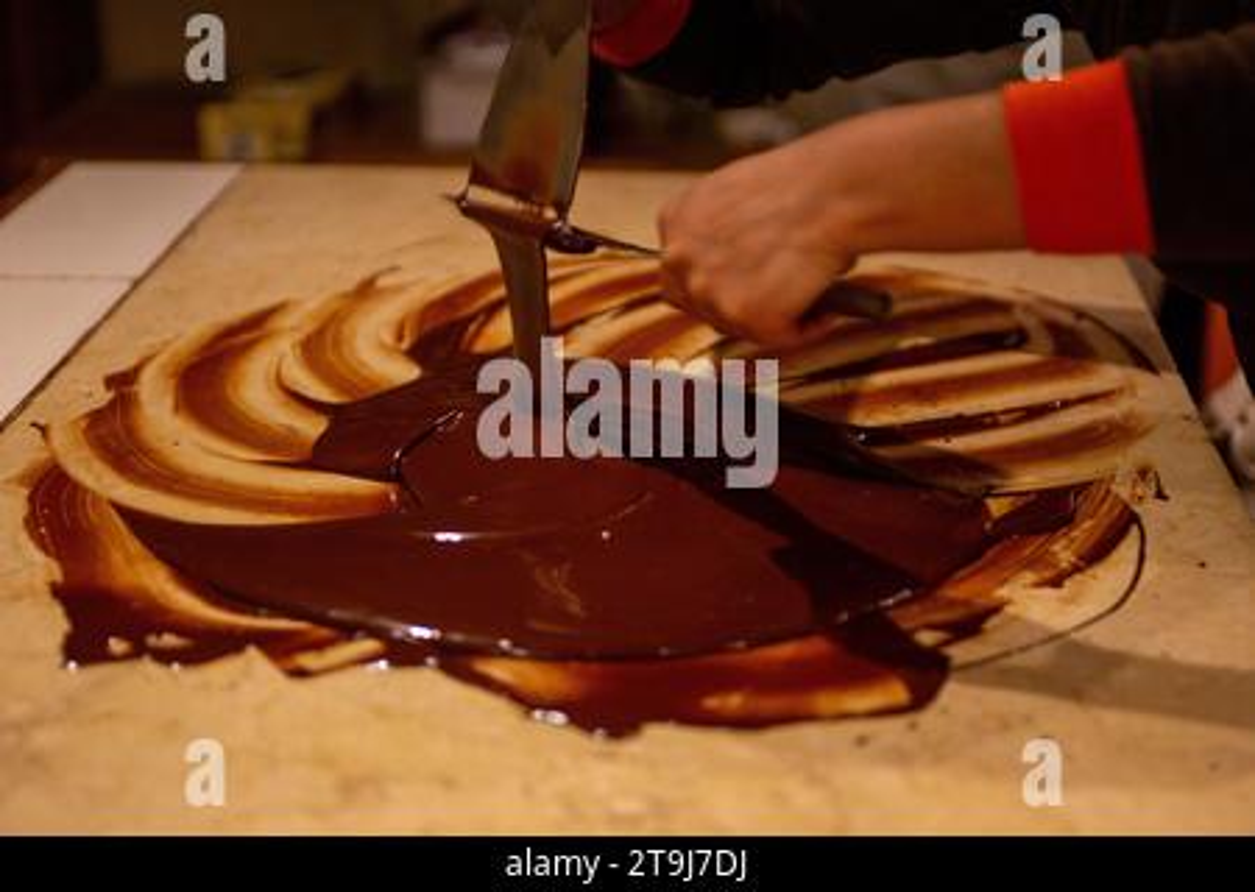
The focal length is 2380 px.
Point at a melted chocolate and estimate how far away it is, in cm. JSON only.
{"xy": [589, 558], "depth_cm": 138.7}
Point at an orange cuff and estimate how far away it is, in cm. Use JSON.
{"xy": [1080, 163], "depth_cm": 125.8}
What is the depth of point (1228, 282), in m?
1.472
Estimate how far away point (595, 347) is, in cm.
171.9
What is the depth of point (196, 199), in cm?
204.8
